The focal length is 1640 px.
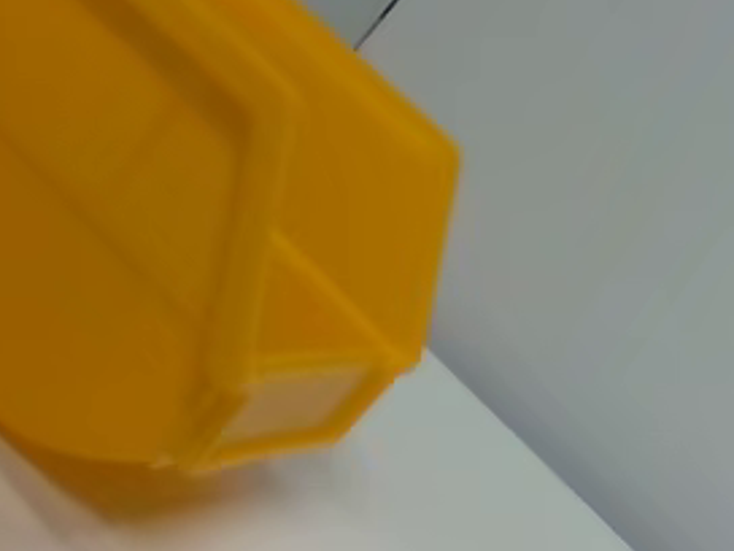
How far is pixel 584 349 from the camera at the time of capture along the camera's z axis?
0.825 m

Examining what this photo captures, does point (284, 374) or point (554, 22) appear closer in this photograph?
point (284, 374)

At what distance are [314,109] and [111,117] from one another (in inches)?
4.87

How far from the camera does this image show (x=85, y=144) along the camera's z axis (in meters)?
0.409

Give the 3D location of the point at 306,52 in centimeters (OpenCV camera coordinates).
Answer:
(-1.9, -7.1, 52.1)

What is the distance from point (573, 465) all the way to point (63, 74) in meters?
0.475

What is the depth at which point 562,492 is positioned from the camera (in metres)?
0.770

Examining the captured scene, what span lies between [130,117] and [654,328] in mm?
462

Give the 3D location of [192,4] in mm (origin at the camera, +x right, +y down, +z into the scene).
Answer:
(-42, -66, 396)

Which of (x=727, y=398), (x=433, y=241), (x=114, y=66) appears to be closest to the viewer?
(x=114, y=66)

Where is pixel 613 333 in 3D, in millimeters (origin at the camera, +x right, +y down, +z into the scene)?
(123, 29, 821)

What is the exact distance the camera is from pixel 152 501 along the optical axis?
459mm

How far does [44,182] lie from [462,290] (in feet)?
1.487

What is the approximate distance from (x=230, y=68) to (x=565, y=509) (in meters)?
0.410

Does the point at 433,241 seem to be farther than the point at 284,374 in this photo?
Yes

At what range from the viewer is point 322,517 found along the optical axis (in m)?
0.536

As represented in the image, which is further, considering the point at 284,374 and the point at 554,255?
the point at 554,255

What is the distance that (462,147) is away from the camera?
84.8 centimetres

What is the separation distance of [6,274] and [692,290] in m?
0.463

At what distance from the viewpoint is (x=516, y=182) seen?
838mm

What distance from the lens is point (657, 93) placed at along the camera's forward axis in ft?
2.672

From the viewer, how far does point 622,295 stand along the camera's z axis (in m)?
0.819

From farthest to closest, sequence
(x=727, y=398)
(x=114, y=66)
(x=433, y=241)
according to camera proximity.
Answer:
(x=727, y=398) → (x=433, y=241) → (x=114, y=66)
